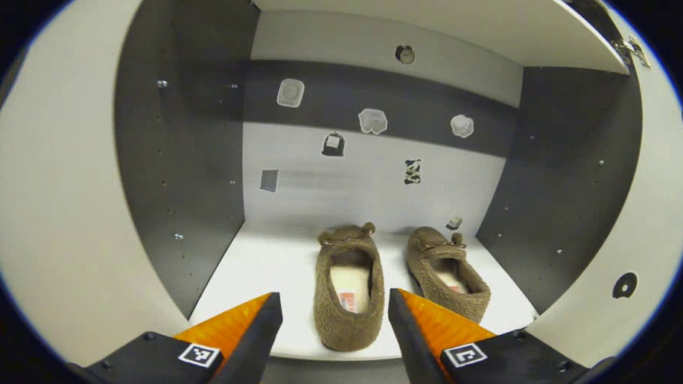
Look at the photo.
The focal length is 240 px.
the spot at [442, 270] depth value: 31.5 cm.
the spot at [253, 190] depth from viewpoint: 42.5 cm.
front-most of the spot at [353, 97], the spot at [361, 190]: The spot at [353, 97].
the spot at [327, 136] distance to camera: 38.6 cm.
the spot at [271, 94] camera depth: 34.9 cm.
estimated 3D distance, the spot at [442, 270] to the spot at [480, 46]: 45.5 cm.
the spot at [480, 46] distance from viewpoint: 30.9 cm.
estimated 3D distance, the spot at [253, 190] to the spot at [271, 94]: 19.9 cm.
